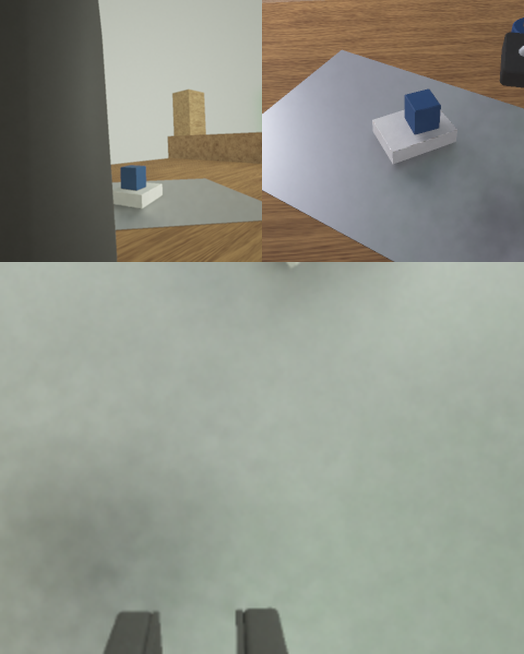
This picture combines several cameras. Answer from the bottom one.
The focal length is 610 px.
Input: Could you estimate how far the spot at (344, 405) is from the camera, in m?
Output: I'd say 0.190 meters.
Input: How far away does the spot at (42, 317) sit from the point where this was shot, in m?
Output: Somewhere near 0.167 meters.
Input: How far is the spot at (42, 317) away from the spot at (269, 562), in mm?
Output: The distance is about 96 millimeters.
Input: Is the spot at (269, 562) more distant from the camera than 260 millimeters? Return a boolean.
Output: False
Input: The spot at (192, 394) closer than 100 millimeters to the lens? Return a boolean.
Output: False
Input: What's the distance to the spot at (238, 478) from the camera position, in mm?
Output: Depth: 181 millimeters.
